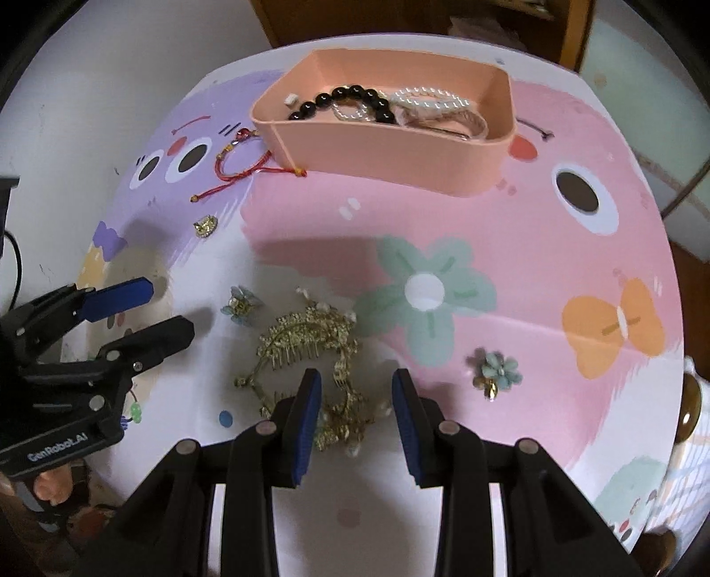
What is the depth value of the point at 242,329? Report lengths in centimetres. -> Approximately 15.2 centimetres
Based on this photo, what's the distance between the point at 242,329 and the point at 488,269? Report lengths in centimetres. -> Approximately 14.6 centimetres
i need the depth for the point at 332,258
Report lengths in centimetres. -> Approximately 15.4 centimetres
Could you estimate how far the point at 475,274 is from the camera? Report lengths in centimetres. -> Approximately 13.7 centimetres
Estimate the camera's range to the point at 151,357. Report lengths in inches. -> Approximately 3.8 inches
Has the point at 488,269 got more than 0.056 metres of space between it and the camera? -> Yes
